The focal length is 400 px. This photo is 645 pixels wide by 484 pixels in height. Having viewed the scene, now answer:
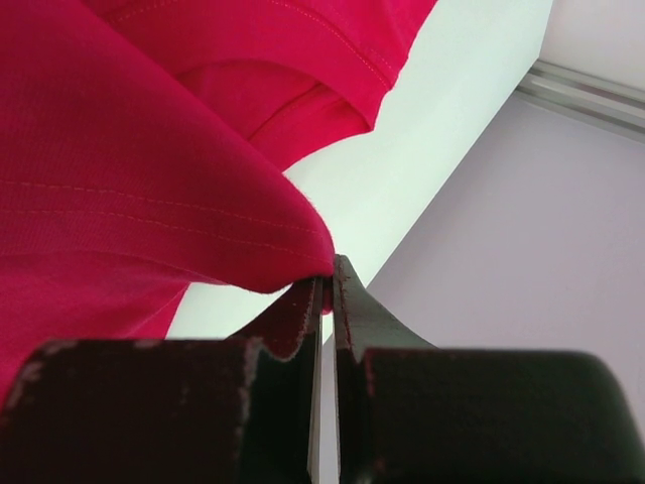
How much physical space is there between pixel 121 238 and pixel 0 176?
3.4 cm

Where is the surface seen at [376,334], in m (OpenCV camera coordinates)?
(0.010, 0.018, 0.079)

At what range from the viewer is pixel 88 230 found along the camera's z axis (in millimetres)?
122

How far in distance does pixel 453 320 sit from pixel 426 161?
0.154 metres

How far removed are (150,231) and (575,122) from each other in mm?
481

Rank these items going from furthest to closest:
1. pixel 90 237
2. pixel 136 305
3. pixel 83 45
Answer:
pixel 136 305 > pixel 90 237 > pixel 83 45

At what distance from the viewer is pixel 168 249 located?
0.131 m

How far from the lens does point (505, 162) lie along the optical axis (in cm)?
43.1

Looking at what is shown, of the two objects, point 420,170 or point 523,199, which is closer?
point 420,170

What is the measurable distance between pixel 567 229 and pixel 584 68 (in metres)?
0.192

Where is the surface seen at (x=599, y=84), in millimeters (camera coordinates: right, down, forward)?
(297, -175, 425)

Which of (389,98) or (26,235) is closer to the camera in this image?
(26,235)

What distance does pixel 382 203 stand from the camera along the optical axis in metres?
0.295

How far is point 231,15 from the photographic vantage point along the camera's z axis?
0.403 feet

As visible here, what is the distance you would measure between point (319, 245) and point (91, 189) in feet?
0.233

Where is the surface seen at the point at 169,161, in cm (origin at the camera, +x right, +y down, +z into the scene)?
(-4.8, -2.5, 12.0)

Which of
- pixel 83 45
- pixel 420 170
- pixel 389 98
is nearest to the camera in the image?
pixel 83 45

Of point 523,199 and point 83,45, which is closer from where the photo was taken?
point 83,45

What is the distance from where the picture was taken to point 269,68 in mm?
146

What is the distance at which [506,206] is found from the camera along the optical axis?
407mm

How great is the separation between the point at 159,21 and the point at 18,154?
0.053 m

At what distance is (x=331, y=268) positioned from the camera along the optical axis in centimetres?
12.9

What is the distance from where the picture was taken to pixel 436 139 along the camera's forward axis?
0.312 m
